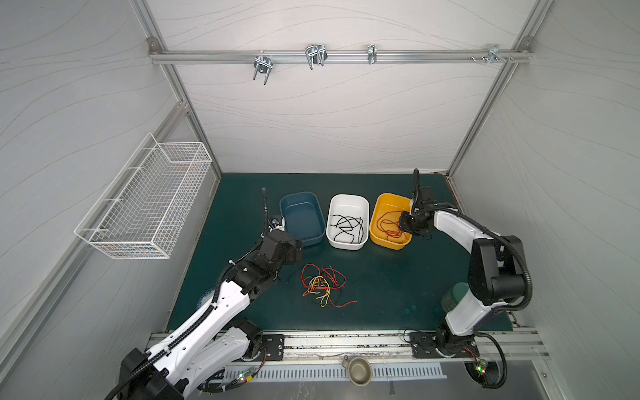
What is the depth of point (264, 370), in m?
0.71
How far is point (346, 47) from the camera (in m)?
0.82
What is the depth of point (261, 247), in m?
0.58
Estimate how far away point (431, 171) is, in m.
1.27
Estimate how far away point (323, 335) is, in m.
0.78
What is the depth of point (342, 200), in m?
1.06
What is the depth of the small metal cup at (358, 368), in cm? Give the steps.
Endpoints: (348, 374), (369, 362)
Real size ≈ 7.0 cm
Apparent size = √((369 − 348)² + (374 − 362)²) = 24 px
Focal length ≈ 240 px
Distance = focal length × real size ÷ apparent size = 240 × 7.0 ÷ 24 = 70.0 cm
